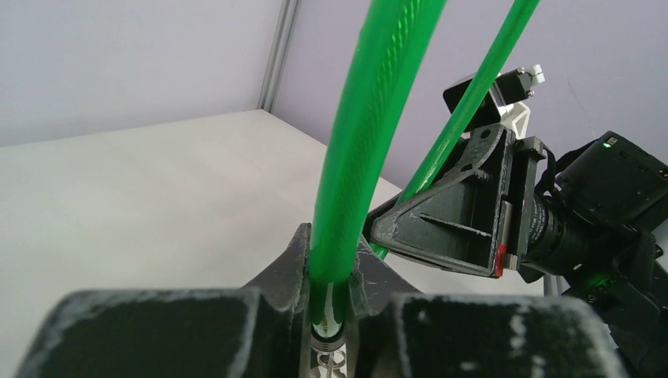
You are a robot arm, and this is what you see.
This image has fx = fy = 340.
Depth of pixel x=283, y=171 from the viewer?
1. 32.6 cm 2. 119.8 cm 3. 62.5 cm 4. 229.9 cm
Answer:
3.
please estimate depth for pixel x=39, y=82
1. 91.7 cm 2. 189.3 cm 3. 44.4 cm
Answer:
3.
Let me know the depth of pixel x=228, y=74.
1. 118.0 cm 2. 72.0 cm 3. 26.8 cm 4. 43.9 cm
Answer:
2.
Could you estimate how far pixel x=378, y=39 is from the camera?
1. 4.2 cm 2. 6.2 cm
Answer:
2.
